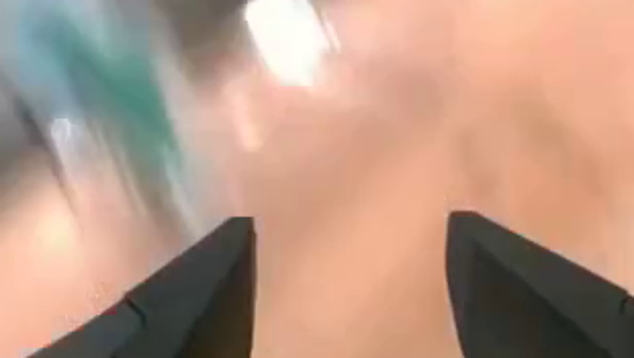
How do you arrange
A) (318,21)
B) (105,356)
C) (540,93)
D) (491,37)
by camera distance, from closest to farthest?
(105,356) < (540,93) < (491,37) < (318,21)

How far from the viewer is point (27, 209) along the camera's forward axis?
0.415 metres

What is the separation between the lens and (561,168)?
0.387 meters

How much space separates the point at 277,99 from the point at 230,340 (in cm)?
39.3

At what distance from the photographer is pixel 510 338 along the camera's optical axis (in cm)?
8.5

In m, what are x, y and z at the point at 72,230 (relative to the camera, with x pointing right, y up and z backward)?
(-0.147, -0.031, -0.395)

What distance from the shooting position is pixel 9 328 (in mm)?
347

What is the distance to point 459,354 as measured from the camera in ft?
1.011

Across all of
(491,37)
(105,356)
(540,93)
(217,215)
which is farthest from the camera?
(491,37)

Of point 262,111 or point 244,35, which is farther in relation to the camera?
point 244,35

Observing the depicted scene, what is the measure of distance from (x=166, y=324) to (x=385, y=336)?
26.2 cm

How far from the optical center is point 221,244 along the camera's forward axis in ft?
0.303

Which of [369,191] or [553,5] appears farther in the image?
[553,5]

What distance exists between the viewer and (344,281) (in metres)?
0.345

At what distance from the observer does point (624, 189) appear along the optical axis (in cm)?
36.9

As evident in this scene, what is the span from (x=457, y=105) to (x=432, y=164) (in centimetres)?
6.1

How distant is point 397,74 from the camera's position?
0.476 metres

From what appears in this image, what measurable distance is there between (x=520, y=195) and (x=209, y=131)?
206 mm

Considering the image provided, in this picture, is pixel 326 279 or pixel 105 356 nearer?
pixel 105 356

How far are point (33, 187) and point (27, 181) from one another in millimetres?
11

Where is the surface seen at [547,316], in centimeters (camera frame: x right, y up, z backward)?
(2.5, -1.5, -7.5)

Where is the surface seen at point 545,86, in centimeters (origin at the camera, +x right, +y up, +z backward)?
(15.1, 6.2, -44.6)

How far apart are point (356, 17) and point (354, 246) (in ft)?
0.825
